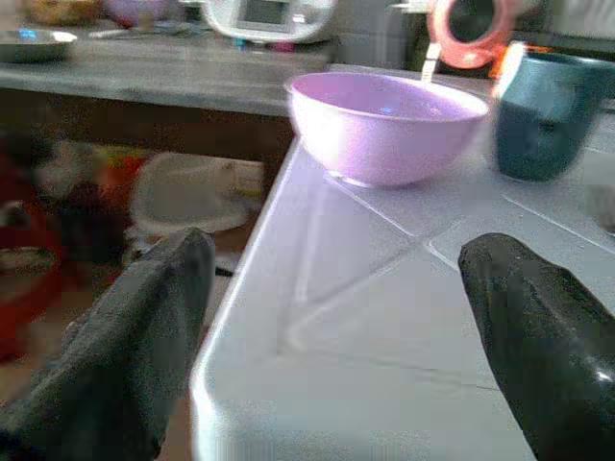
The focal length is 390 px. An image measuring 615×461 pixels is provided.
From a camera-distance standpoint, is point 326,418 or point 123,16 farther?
point 123,16

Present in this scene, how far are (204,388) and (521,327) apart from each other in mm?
107

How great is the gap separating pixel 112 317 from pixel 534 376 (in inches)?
2.87

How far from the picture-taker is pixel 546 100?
27.2 centimetres

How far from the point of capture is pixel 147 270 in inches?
2.87

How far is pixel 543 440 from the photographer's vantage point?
69 mm

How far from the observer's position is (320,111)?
240 mm

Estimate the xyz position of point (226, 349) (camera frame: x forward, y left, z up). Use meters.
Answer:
(0.152, 0.033, -0.048)

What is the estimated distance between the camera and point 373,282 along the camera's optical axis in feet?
0.63

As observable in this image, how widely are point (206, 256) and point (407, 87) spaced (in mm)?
292

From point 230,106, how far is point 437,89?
0.27m

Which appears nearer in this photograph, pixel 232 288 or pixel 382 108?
pixel 232 288

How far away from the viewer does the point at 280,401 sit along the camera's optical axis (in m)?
0.13

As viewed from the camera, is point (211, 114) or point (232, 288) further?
point (211, 114)

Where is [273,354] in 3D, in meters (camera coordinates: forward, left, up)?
(0.151, 0.014, -0.050)

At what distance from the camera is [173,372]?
0.244 ft

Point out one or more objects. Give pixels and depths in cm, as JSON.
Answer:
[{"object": "lilac bowl", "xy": [390, 126], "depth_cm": 22.1}]

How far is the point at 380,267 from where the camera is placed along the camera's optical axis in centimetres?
20.2
